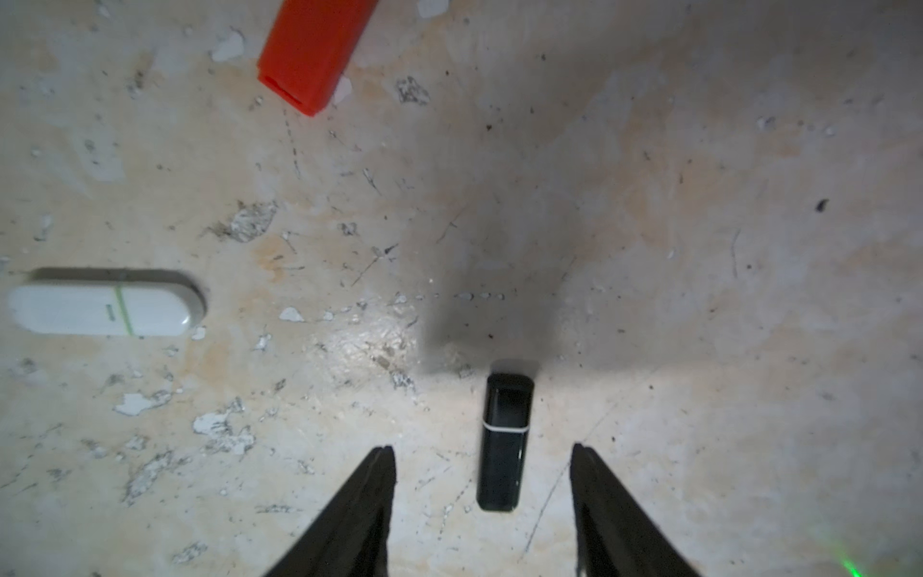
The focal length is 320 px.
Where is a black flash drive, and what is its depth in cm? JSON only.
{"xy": [507, 407], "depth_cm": 11.5}
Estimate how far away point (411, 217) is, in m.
0.102
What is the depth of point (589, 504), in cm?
8.0
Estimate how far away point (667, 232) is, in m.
0.104
